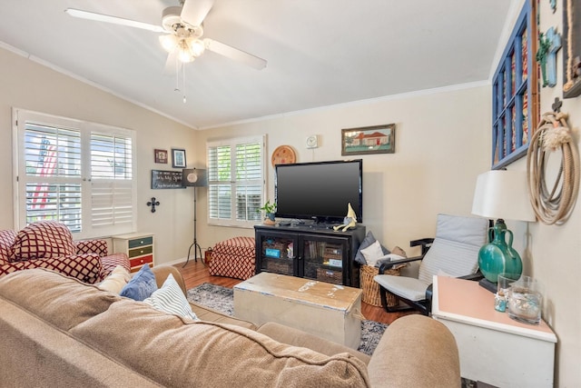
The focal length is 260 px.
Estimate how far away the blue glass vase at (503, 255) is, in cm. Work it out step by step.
Opposite edges: (497, 219), (497, 282)
Real size ~ 36.4 cm
Apparent size = 282 - 219 = 63 px
Depth = focal length * real size / apparent size = 260 * 36.4 / 63 = 150.2 cm
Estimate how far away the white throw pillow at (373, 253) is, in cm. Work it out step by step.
Opposite edges: (364, 259), (382, 248)
Real size ~ 23.2 cm
Apparent size = sqrt((382 - 364)**2 + (259 - 248)**2) = 21 px
Depth = focal length * real size / apparent size = 260 * 23.2 / 21 = 287.2 cm
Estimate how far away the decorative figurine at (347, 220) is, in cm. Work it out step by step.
Opposite edges: (351, 203), (334, 230)
Real size ~ 37.4 cm
Apparent size = sqrt((351 - 334)**2 + (230 - 203)**2) = 32 px
Depth = focal length * real size / apparent size = 260 * 37.4 / 32 = 303.9 cm
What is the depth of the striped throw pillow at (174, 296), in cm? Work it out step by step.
Opposite edges: (162, 284), (198, 320)
Real size ~ 23.3 cm
Apparent size = sqrt((198 - 162)**2 + (320 - 284)**2) = 51 px
Depth = focal length * real size / apparent size = 260 * 23.3 / 51 = 118.8 cm
